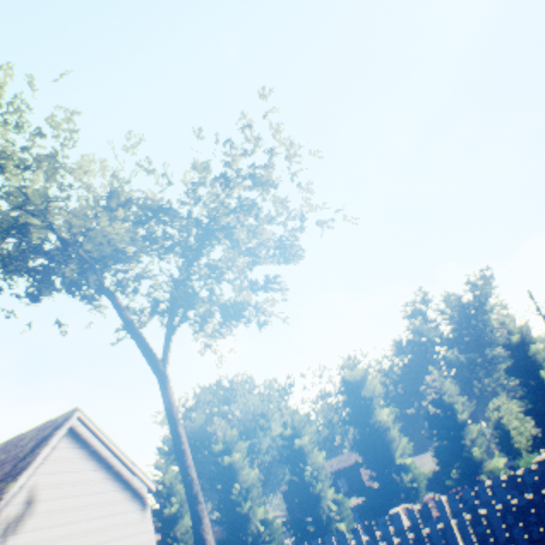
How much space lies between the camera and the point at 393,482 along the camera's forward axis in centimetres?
3529

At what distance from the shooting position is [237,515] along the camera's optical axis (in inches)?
1543

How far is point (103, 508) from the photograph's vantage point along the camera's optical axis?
29510mm

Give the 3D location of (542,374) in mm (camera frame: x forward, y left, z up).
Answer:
(32464, -16412, -6061)

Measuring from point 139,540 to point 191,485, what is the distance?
13184 millimetres

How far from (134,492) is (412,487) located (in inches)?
652

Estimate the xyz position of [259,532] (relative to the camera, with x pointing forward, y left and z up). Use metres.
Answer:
(38.81, 0.68, -17.65)

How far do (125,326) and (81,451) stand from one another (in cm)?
1079

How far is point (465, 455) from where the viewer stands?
3314cm

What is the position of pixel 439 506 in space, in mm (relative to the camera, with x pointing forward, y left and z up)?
(7313, -2246, -3072)

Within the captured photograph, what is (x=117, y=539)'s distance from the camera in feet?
96.6

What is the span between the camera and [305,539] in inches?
1426

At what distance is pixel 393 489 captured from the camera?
3481 cm

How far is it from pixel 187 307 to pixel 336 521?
862 inches

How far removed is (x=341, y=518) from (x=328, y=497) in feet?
5.03

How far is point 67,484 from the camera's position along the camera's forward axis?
28.2m

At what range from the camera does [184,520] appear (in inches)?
1649
